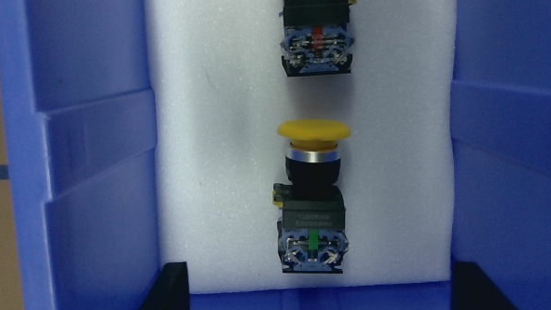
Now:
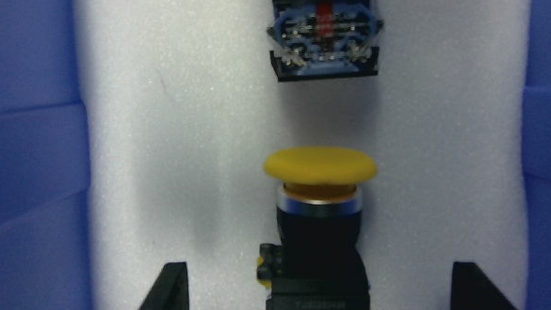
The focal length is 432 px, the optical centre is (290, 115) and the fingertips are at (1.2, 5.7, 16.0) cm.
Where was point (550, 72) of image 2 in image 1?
[469, 70]
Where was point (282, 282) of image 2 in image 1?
[290, 203]
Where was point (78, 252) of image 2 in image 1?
[151, 189]
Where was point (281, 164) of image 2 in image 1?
[287, 129]
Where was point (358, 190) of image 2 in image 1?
[338, 146]
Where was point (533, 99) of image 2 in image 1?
[457, 89]
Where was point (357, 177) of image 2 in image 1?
[337, 138]
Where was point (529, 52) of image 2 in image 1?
[455, 57]
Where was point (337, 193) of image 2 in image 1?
[324, 147]
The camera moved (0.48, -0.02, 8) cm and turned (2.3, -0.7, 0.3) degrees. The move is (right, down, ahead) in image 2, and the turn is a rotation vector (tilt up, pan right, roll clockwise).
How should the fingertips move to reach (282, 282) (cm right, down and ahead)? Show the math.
In image 1: (290, 203)
Lens distortion: small
With the camera's turn undone = (290, 203) rotated by (-2.3, 0.7, -0.3) degrees = (296, 221)
Disparity in y = 221 − 282 = -61 px
Pixels from centre = 221 − 115 = 106 px
Depth = (focal length × move down − pixels from centre × move ahead) / disparity = (432 × (-0.02) − 106 × 8) / (-61) = (-8.64 − 848) / (-61) = -856.64 / (-61) = 14.0 cm
Right of the camera = (x − centre x) × depth / focal length = (282 − 290) × 14.0 / 432 = -0.3 cm
Down from the camera = (y − centre y) × depth / focal length = (282 − 115) × 14.0 / 432 = 5.4 cm
From the fingertips = (right, down, depth) − fingertips = (-0.3, 5.4, 14.0) − (1.2, 5.7, 16.0) = (-1.5, -0.3, -2.0) cm
If I closed now, would that point be between the fingertips? yes
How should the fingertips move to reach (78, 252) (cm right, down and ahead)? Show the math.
In image 1: (151, 189)
Lens distortion: small
With the camera's turn undone = (151, 189) rotated by (-2.3, 0.7, -0.3) degrees = (156, 207)
Disparity in x = 156 − 78 = 78 px
Pixels from centre = 156 − 290 = -134 px
Depth = (focal length × move right − pixels from centre × move ahead) / disparity = (432 × 0.48 − (-134) × 8) / 78 = (207.36 − (-1072)) / 78 = 1279.36 / 78 = 16.4 cm
Right of the camera = (x − centre x) × depth / focal length = (78 − 290) × 16.4 / 432 = -8.0 cm
Down from the camera = (y − centre y) × depth / focal length = (252 − 115) × 16.4 / 432 = 5.2 cm
From the fingertips = (right, down, depth) − fingertips = (-8.0, 5.2, 16.4) − (1.2, 5.7, 16.0) = (-9.2, -0.5, 0.4) cm
If I closed now, would that point be between the fingertips? no
